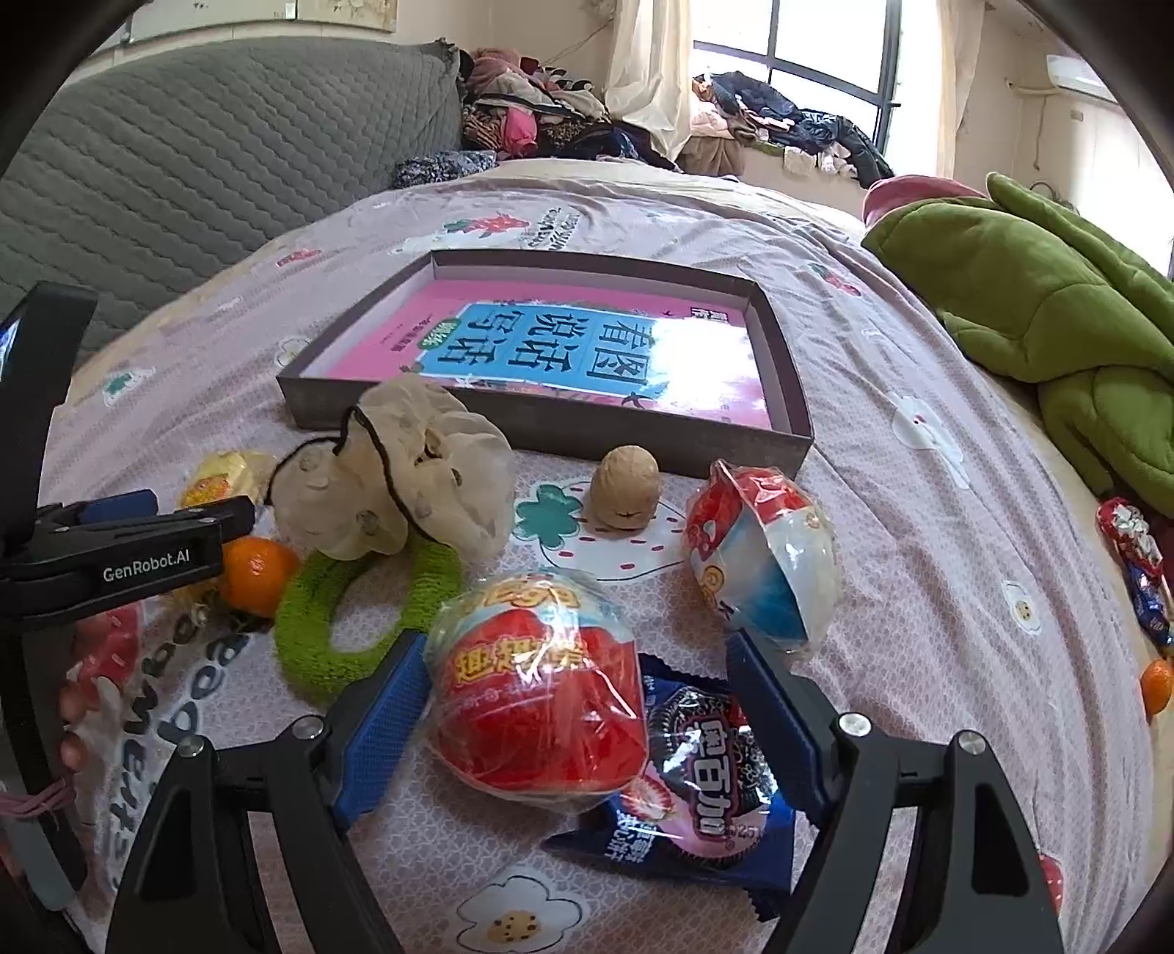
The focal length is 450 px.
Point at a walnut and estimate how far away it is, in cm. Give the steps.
Pixel: (626, 486)
Edges: (609, 532), (641, 448)
Size in pixels = √((641 − 609)² + (532 − 448)²) = 90 px
Physical size ≈ 3.6 cm
Depth = focal length × physical size / size in pixels = 450 × 3.6 / 90 = 18.0 cm
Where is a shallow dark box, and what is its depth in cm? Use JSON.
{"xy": [558, 423], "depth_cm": 20.7}
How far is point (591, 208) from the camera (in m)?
0.568
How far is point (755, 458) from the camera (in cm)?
20.1
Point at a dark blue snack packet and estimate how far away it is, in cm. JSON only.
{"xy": [705, 793], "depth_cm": 9.6}
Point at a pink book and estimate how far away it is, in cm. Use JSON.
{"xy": [558, 346], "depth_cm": 28.6}
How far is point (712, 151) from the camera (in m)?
1.812
